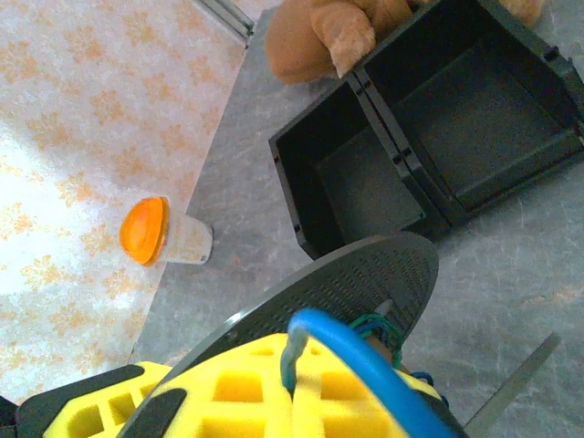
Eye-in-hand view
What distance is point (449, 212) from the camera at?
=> 11.4 inches.
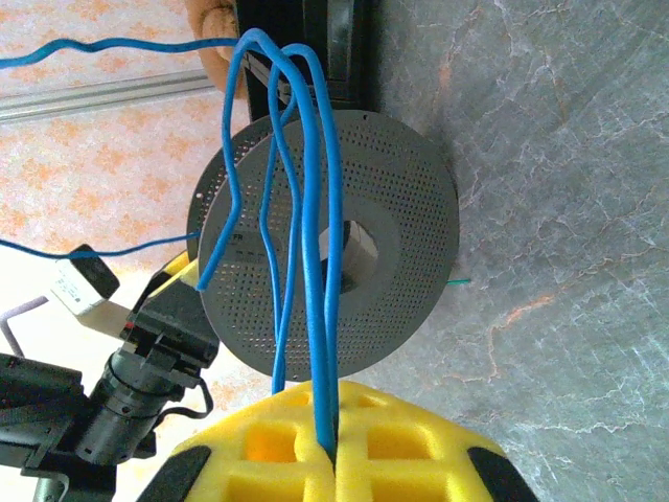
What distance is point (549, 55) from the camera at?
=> 8.4 inches.
